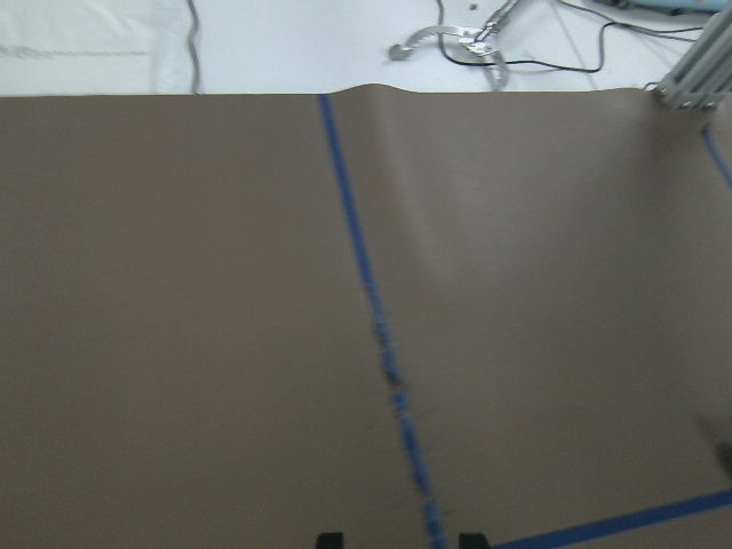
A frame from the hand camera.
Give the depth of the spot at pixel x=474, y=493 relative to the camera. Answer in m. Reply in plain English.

0.358 m from the camera.

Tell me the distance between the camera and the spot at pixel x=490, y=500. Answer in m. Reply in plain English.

Maybe 0.357 m.

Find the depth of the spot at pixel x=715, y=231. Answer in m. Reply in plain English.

Roughly 0.496 m.

